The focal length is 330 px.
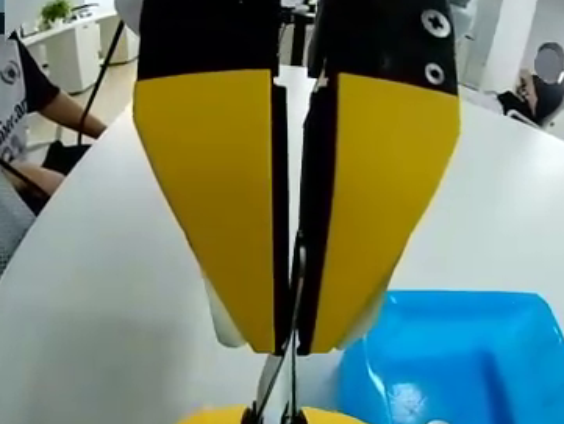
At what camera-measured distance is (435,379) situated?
14.9 cm

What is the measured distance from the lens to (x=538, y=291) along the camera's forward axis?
214 mm

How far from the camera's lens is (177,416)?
0.126 m

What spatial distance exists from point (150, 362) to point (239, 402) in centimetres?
5.1

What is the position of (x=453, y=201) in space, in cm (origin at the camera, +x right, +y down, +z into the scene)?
(17.0, -1.6, 29.8)

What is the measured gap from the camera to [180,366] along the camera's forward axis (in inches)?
5.80

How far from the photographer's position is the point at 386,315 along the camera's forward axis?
132 mm

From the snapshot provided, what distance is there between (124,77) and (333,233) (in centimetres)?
366.7

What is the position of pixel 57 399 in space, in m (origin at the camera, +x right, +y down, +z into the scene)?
(-0.116, 0.091, 0.119)

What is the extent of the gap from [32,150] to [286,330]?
2.783ft

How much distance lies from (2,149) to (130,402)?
646 mm

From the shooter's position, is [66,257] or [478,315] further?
[66,257]

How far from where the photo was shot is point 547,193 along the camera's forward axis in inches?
14.37

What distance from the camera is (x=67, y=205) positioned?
23.7 centimetres

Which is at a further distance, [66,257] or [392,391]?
[66,257]

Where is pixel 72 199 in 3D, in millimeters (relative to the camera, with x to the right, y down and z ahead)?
(-179, -17, 244)

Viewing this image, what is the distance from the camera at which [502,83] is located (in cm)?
320.1

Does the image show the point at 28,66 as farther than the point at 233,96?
Yes

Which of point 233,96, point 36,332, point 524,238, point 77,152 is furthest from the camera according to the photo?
point 77,152

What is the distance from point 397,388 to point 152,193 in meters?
0.228

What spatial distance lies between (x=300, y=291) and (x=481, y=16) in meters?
4.646

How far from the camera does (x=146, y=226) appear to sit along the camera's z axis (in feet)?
0.743

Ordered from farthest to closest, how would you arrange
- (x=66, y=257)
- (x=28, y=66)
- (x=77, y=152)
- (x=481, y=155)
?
(x=77, y=152), (x=28, y=66), (x=481, y=155), (x=66, y=257)
